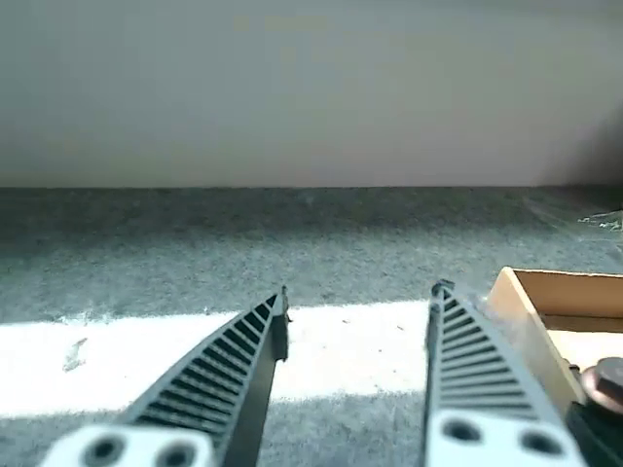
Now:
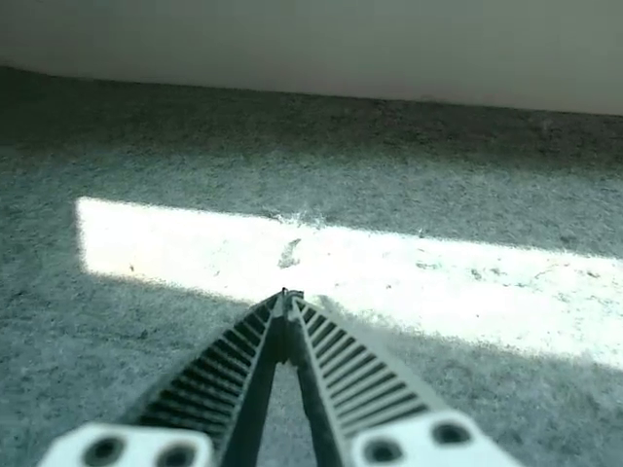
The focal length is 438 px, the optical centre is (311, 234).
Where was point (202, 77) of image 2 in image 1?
out of view
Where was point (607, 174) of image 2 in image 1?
[357, 237]
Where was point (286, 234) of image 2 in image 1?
[71, 336]
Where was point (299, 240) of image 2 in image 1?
[85, 340]
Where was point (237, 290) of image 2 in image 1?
[15, 405]
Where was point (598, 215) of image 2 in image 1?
[350, 271]
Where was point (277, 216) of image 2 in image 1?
[61, 318]
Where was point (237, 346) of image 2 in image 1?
on the gripper
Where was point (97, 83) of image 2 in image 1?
out of view
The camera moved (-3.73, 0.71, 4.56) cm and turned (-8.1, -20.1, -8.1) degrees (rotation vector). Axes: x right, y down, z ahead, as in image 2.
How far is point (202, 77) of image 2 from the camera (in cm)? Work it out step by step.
Same point in image 1: out of view, so can't triangulate
Depth by eye ~ 45.2 cm
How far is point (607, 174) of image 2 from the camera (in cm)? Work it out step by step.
Same point in image 1: (357, 237)
Lens distortion: small
With the camera's turn undone = (357, 237) rotated by (8.1, 20.1, 8.1) degrees = (530, 190)
Shift in x = 530 - 607 = -77 px
Pixels from centre = 530 - 311 = 219 px
Depth = (focal length * move right - pixels from centre * move ahead) / shift = (438 * (-3.73) - 219 * 4.56) / (-77) = (-1633.74 - 998.64) / (-77) = -2632.38 / (-77) = 34.2 cm
